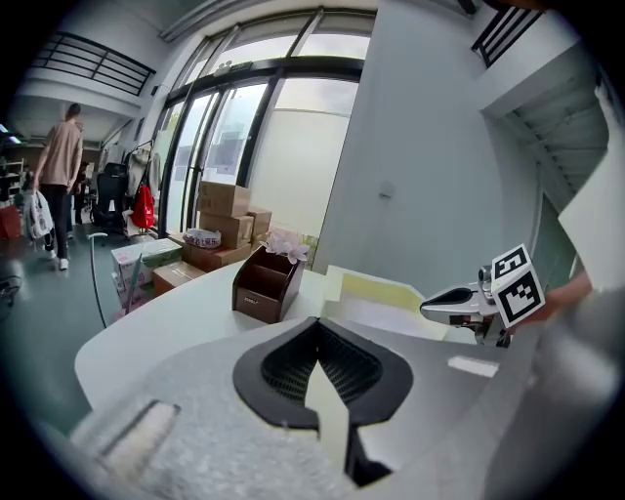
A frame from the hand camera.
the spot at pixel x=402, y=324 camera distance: 32 cm
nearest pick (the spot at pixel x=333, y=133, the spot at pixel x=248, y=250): the spot at pixel x=248, y=250
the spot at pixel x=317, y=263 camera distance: 107 cm
